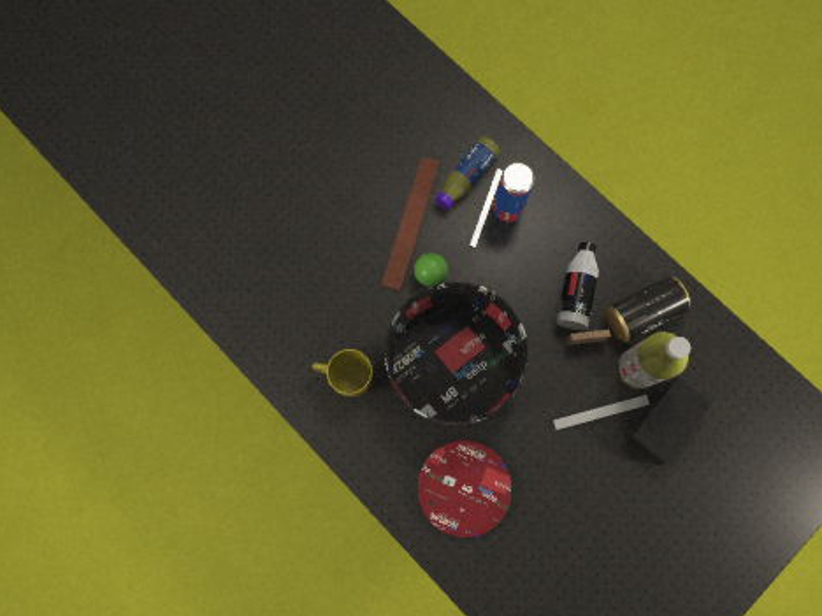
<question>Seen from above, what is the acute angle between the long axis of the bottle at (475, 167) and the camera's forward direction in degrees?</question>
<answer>41</answer>
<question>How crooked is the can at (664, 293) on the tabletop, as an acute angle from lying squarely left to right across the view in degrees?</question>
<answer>26</answer>
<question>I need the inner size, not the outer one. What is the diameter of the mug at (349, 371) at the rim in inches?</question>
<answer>3</answer>
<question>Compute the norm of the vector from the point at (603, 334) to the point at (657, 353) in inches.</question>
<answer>6</answer>
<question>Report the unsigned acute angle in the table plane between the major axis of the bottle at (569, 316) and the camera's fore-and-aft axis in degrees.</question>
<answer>17</answer>
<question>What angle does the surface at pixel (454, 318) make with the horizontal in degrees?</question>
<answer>0</answer>
